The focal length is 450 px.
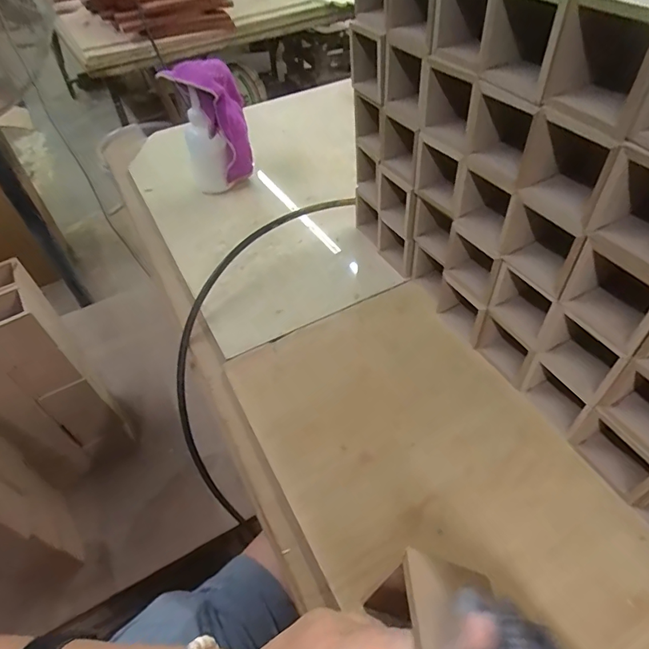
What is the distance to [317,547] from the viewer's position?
34.6 centimetres

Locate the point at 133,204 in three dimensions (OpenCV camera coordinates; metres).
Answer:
(-0.312, -0.196, 0.730)

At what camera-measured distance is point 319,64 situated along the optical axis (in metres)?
2.425

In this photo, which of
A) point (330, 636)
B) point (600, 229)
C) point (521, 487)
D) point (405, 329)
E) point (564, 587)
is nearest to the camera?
point (330, 636)

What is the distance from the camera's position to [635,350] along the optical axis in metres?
0.293

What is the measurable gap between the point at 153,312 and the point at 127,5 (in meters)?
1.047

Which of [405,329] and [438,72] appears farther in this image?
[405,329]

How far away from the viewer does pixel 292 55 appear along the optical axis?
8.284 ft

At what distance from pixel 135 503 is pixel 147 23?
124.6 centimetres

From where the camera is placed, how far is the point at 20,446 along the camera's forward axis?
0.584m

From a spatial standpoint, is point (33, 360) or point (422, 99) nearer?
point (422, 99)

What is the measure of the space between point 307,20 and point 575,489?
4.932ft

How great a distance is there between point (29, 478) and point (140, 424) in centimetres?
17.9

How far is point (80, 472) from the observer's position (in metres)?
0.655

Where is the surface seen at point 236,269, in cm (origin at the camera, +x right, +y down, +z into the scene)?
(-11.1, -6.9, 56.2)

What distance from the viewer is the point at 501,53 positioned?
315 millimetres

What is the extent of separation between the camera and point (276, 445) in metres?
0.405

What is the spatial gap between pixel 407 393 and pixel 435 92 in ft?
0.875

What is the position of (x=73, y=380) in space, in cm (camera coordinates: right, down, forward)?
(-32.3, 7.2, 57.4)

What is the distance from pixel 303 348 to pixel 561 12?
0.342 metres

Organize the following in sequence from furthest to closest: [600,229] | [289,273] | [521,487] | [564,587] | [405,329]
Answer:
[289,273], [405,329], [521,487], [564,587], [600,229]

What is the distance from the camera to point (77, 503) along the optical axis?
2.094 feet

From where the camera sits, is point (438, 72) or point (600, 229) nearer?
point (600, 229)
